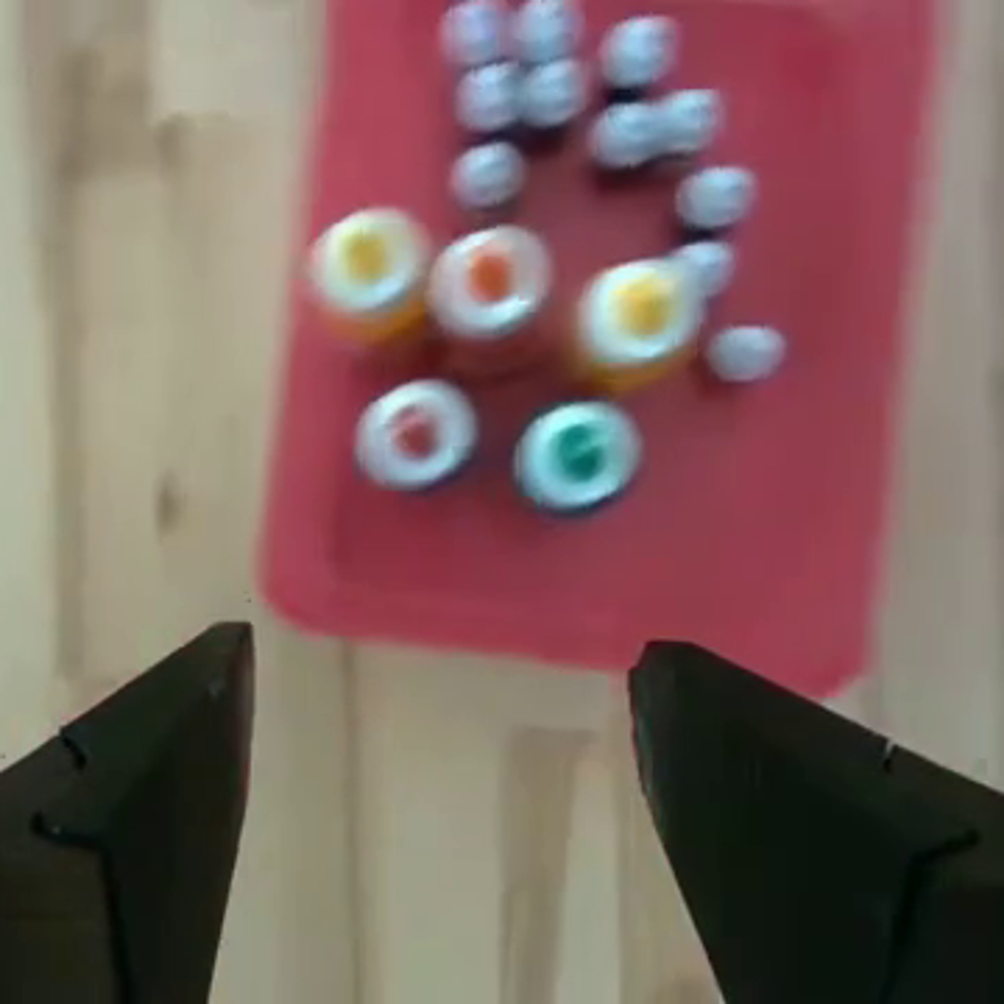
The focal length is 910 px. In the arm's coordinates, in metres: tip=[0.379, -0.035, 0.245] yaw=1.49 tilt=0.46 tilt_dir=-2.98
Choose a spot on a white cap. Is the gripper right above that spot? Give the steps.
White cap: at (489, 165)
Spot straight below the gripper: (474, 619)
Gap right in the image: about 0.008 m
Gap up in the image: about 0.169 m
Image right, in the arm's axes = (cos(yaw), sin(yaw)) = (cos(1.49), sin(1.49)) = (0.081, 0.997)
Image up, in the arm's axes = (-sin(yaw), cos(yaw)) = (-0.997, 0.081)
Move = gap right * image right + gap up * image up = 0.008 * (0.081, 0.997) + 0.169 * (-0.997, 0.081) = (-0.168, 0.022) m
Target = tip + move = (0.379, -0.035) + (-0.168, 0.022) = (0.211, -0.013) m
Length of the move = sqrt((-0.168)^2 + 0.022^2) = 0.169 m
Lined up (within 0.02 m)? 0.169 >= 0.02, so no
